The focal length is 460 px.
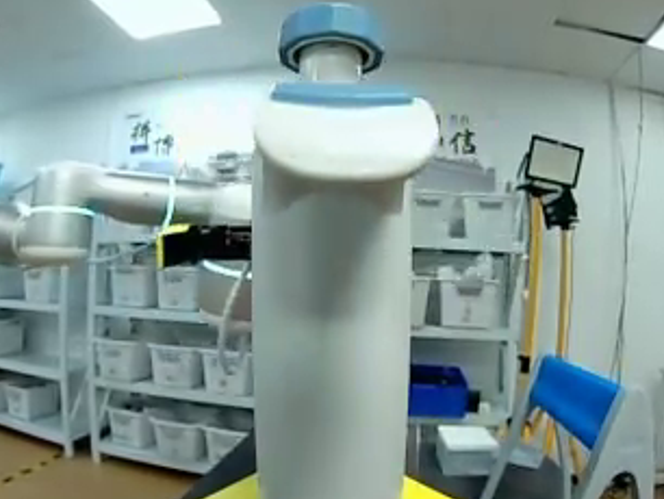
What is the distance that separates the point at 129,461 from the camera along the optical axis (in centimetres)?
239.3

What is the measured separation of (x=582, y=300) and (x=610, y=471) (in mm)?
2518

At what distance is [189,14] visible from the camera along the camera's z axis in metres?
2.263

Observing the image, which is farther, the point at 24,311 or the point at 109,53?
the point at 24,311

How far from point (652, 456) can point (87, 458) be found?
291.3cm

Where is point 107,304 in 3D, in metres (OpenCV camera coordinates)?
(-1.374, 0.306, 2.552)

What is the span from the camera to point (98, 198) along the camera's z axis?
2.444 feet

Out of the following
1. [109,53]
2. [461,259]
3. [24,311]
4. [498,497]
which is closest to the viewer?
[498,497]

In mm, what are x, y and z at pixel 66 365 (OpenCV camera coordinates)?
(-1613, 655, 2370)

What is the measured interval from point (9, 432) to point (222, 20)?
309.0 cm

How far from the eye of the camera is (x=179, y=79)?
10.014 ft

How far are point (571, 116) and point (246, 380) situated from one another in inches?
101.06

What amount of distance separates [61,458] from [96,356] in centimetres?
71.8

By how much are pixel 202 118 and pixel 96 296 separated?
1374mm

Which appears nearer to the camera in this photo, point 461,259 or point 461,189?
point 461,259

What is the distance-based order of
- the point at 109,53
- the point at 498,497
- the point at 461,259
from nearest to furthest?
1. the point at 498,497
2. the point at 461,259
3. the point at 109,53

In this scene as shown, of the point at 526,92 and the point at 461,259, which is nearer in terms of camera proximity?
the point at 461,259

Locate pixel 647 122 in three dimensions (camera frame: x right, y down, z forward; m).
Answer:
(2.169, -0.959, 2.551)

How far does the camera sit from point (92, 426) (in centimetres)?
236.2

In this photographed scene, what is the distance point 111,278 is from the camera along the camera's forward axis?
2.493m

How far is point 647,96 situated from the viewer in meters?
2.568

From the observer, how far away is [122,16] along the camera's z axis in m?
2.194

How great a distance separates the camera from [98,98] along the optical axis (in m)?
3.147
